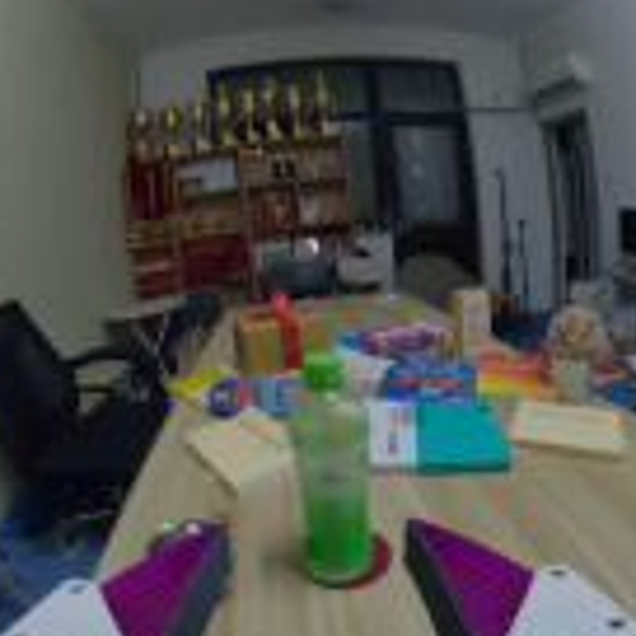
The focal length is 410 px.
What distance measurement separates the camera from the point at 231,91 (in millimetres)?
3056

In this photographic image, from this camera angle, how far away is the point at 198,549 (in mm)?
113

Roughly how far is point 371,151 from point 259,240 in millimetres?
1222

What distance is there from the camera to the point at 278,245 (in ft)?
10.43

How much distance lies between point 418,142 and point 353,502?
3.54 meters

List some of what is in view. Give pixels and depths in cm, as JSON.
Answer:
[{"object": "green bottle", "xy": [334, 469], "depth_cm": 27.9}, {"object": "desk", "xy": [610, 526], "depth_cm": 30.7}]

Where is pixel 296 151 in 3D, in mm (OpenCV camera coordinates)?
(-162, -1318, 3041)

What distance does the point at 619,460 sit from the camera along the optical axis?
16.20 inches

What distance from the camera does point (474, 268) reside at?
351.5cm

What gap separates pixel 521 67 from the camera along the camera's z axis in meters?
3.14

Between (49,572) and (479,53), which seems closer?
(49,572)

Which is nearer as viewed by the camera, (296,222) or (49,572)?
(49,572)

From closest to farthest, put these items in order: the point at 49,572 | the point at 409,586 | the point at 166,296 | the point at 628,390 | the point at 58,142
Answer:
1. the point at 409,586
2. the point at 49,572
3. the point at 628,390
4. the point at 58,142
5. the point at 166,296

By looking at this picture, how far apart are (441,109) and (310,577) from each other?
149.18 inches

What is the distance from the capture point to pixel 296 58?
3.03 m

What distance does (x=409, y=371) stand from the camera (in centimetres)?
75.4

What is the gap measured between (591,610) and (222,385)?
2.488ft

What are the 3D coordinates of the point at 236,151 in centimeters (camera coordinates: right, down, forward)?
(-62.4, -130.3, 295.1)
